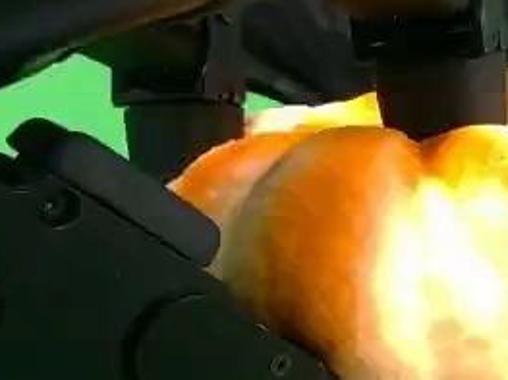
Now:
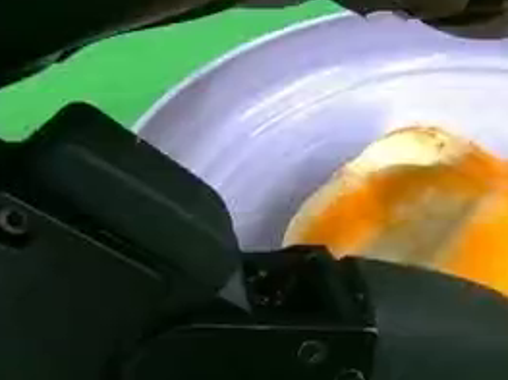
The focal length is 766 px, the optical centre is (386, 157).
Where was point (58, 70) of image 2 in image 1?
hidden
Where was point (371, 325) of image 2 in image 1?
on the gripper
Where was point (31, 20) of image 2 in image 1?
on the gripper
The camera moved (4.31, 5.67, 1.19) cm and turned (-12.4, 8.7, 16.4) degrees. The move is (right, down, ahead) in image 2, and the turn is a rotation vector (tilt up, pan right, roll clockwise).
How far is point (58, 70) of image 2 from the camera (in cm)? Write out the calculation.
Match in image 1: hidden, so can't triangulate
Depth ~ 28.9 cm
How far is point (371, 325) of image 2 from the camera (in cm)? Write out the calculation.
Match in image 1: it moves with the camera, so can't triangulate
Depth ~ 9.4 cm
